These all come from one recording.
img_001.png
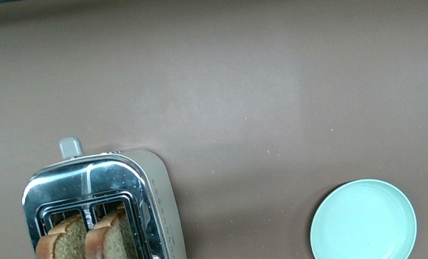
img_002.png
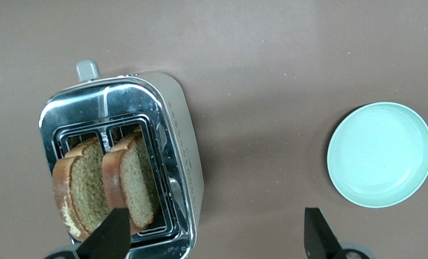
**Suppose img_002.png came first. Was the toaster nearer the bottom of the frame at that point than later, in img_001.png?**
no

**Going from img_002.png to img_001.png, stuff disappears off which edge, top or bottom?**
bottom

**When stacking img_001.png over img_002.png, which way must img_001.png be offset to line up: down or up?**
up

